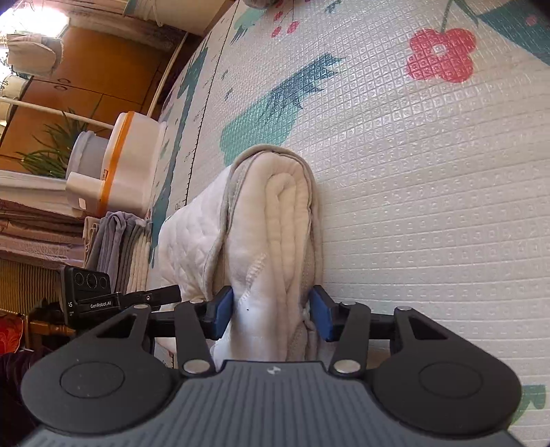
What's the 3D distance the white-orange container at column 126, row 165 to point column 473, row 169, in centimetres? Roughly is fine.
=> 84 centimetres
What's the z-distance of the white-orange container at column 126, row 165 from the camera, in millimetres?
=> 698 millimetres
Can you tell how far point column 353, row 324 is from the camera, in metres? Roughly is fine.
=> 0.08 metres
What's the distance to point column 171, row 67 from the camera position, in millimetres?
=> 1101 millimetres
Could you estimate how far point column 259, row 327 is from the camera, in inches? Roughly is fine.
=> 4 inches
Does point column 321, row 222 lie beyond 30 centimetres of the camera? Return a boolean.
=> false
